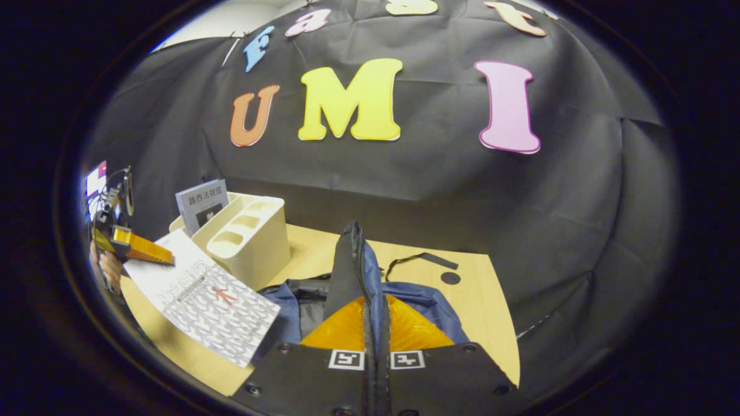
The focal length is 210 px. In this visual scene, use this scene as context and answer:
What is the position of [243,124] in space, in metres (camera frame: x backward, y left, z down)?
(-0.747, 0.582, -0.451)

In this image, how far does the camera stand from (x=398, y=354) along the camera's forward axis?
0.204 ft

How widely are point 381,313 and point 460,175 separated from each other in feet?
1.582

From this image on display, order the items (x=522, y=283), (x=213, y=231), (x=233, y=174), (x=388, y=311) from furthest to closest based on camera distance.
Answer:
(x=233, y=174) > (x=522, y=283) > (x=213, y=231) > (x=388, y=311)

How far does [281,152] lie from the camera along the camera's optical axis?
2.304ft

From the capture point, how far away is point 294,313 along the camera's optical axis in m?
0.331

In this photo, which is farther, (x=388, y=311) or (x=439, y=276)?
(x=439, y=276)

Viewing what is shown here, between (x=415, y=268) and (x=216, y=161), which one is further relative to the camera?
(x=216, y=161)

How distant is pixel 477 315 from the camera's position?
352 millimetres

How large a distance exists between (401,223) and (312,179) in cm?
33.8

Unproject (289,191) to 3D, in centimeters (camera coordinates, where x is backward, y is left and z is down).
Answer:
(-73.7, 30.4, -7.5)

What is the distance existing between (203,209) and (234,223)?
0.145 m

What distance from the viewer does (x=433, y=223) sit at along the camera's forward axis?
1.923 ft

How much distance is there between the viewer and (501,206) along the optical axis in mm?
483

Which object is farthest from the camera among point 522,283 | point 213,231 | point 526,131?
point 522,283

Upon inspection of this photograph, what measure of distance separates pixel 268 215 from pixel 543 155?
70.9cm

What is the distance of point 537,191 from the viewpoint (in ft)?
1.363

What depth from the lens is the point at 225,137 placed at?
81.6 centimetres

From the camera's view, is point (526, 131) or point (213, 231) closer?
point (526, 131)

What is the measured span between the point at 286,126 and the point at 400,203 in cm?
51.9

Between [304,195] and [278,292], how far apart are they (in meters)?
0.421

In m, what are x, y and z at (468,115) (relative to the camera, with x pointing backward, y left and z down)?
(-0.434, -0.247, -0.274)

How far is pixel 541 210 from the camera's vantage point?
0.424m
